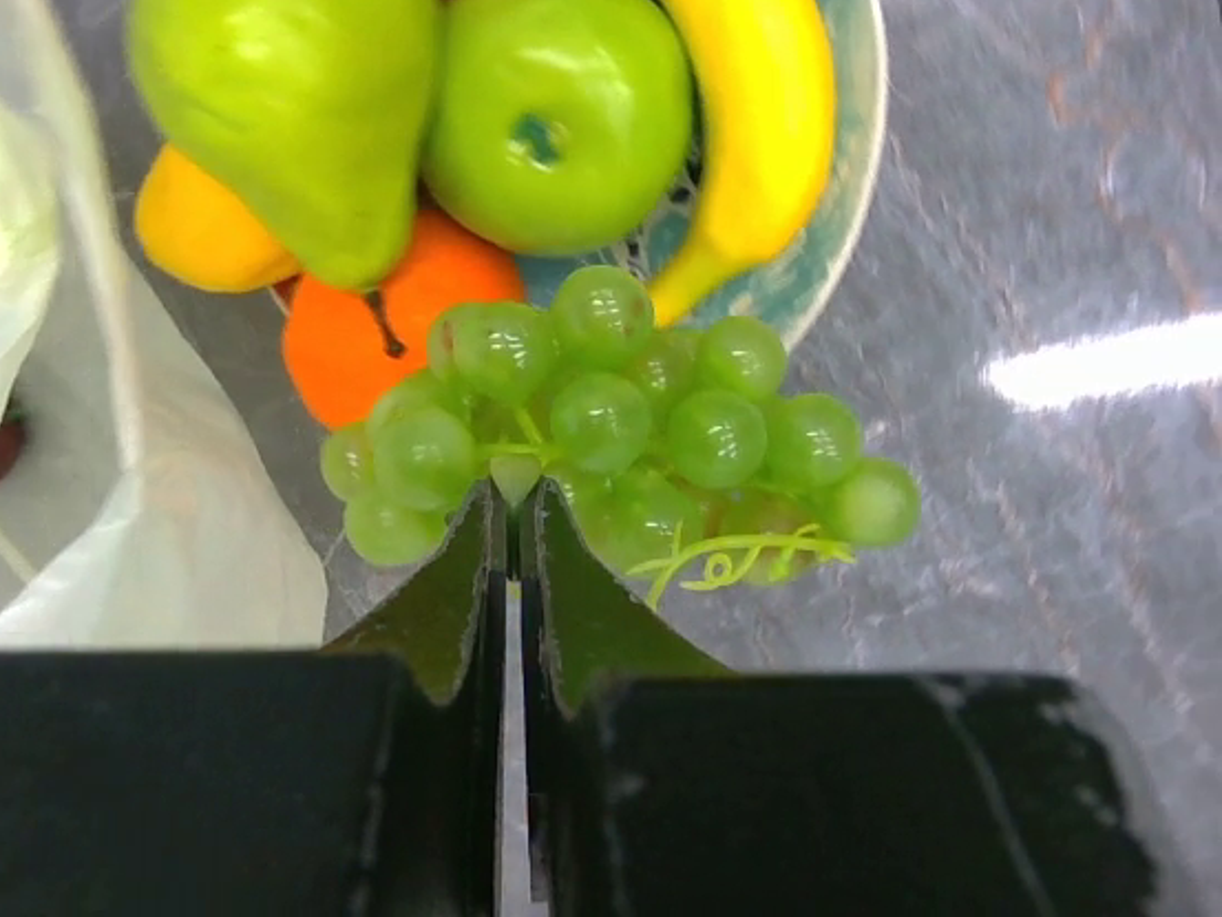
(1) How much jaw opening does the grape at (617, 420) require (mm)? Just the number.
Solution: 20
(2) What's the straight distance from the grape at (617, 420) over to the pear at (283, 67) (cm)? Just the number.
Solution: 10.3
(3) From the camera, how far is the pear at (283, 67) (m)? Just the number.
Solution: 0.181
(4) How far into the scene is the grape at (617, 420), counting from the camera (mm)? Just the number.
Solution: 156
